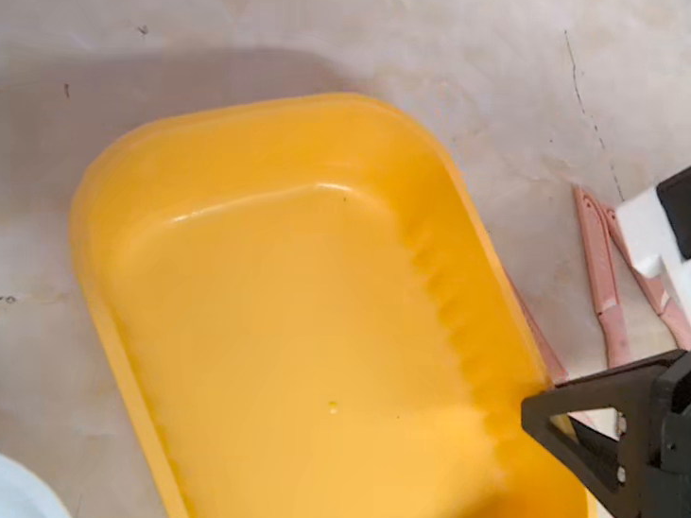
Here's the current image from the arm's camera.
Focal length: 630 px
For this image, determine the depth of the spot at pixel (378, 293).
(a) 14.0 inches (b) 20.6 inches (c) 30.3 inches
a
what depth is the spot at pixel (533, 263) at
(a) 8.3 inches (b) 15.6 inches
b
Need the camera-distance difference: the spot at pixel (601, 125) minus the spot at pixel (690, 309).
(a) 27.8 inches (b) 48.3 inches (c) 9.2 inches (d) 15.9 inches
c
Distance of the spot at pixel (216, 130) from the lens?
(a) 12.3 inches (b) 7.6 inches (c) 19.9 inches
a
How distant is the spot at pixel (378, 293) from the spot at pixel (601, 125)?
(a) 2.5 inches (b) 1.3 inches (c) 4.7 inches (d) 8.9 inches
d
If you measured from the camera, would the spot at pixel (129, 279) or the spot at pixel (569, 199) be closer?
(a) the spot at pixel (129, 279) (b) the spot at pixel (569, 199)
a
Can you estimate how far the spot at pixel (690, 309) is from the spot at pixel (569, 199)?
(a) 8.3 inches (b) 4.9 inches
a
